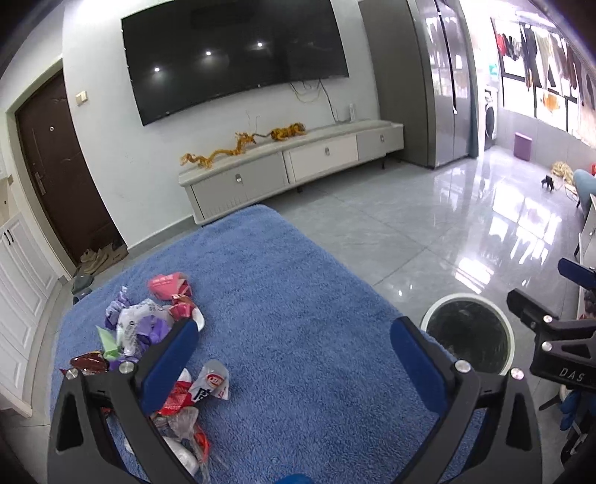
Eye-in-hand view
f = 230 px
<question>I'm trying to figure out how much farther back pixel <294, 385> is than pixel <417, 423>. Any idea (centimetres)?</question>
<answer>5.6 cm</answer>
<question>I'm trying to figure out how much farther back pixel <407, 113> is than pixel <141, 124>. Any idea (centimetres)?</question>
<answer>52.3 cm</answer>
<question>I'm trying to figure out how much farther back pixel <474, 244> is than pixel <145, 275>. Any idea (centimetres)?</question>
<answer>49.2 cm</answer>
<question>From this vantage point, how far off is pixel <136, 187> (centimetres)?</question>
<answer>121.6 cm</answer>
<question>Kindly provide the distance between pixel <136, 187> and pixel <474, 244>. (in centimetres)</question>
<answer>199.3 cm</answer>
